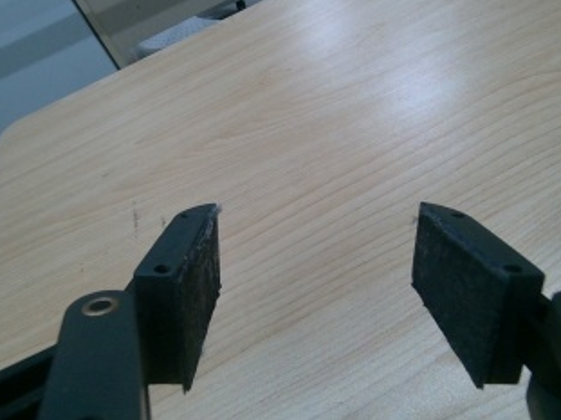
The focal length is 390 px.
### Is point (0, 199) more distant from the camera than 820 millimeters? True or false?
False

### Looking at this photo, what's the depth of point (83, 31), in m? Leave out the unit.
1.215

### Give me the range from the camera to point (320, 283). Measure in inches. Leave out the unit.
8.1

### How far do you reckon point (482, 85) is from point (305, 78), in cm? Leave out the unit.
14.0

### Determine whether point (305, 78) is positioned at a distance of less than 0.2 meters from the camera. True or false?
False

